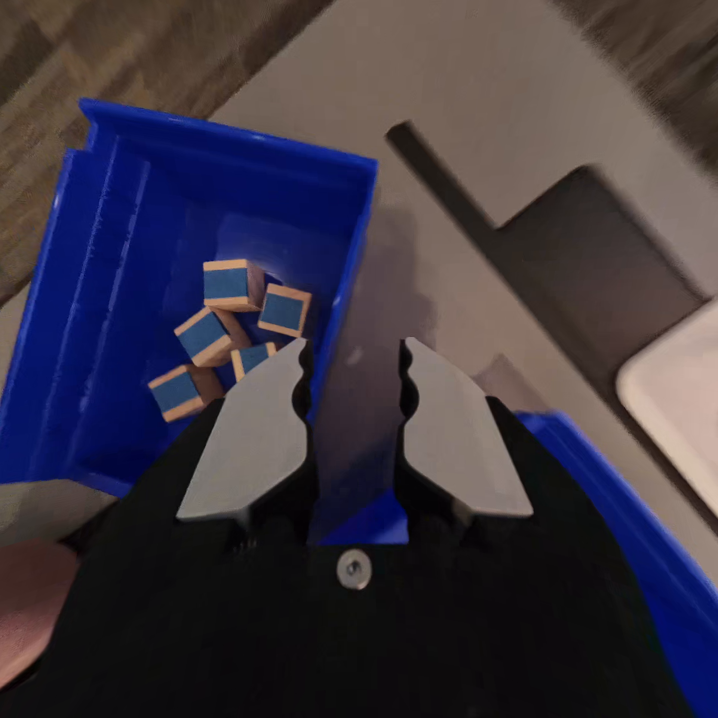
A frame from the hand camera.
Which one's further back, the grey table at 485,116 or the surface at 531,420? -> the grey table at 485,116
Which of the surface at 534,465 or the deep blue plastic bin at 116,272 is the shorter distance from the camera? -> the surface at 534,465
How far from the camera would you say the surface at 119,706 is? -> 3.7 centimetres
